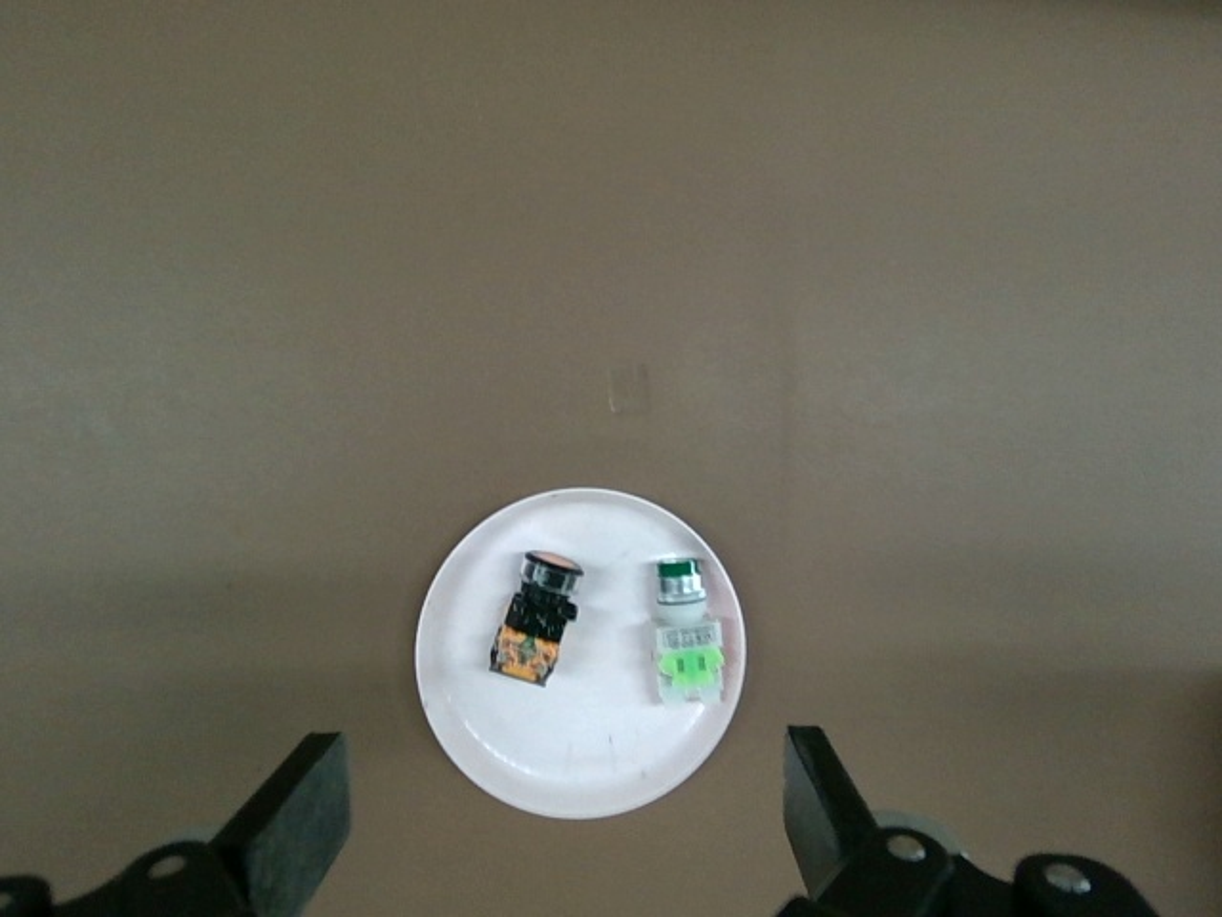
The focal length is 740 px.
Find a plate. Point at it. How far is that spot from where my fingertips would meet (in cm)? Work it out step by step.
Where the fingertips would meet: at (570, 746), depth ≈ 16.4 cm
Plate: at (575, 755), depth ≈ 42.8 cm
Ahead = object depth − fingertip depth = 42.8 − 16.4 = 26.4 cm
Right of the fingertips ≈ -1.4 cm
Down from the fingertips ≈ 10.5 cm
Total distance = √(ahead² + right² + down²) = √(26.4² + (-1.4)² + 10.5²) = 28.4 cm
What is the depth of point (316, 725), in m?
0.417
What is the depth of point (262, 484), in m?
0.418
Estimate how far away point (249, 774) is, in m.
0.413
